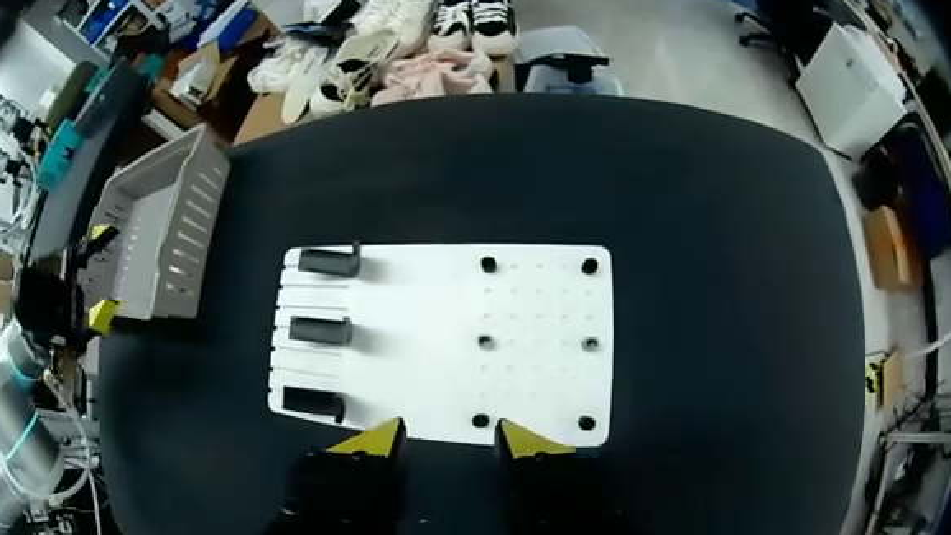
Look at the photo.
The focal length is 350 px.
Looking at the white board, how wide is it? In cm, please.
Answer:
15.8 cm
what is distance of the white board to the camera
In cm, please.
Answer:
27.9 cm
